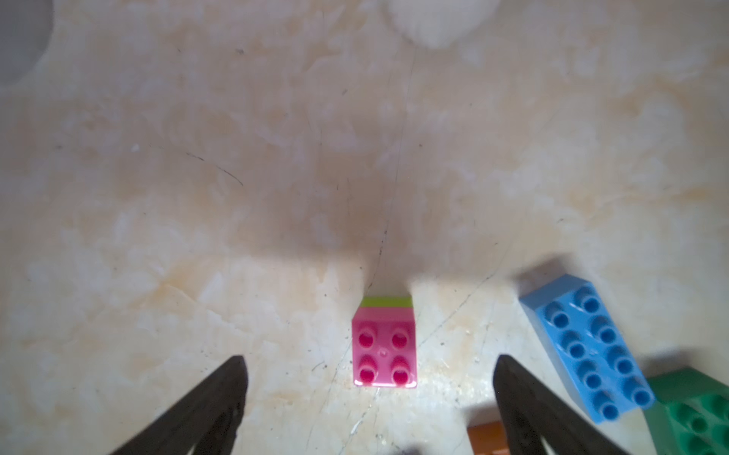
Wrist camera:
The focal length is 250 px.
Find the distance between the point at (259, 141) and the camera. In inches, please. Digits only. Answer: 6.7
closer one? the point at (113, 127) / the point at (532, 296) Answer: point at (532, 296)
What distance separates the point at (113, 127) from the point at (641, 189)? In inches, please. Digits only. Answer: 13.6
